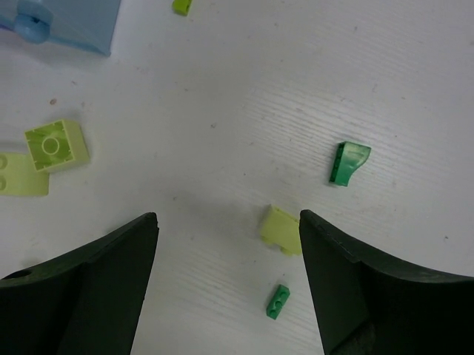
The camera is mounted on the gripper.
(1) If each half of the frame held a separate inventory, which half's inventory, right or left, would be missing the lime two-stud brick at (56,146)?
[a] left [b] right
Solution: b
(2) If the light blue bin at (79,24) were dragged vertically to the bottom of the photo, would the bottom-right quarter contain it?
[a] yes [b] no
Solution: b
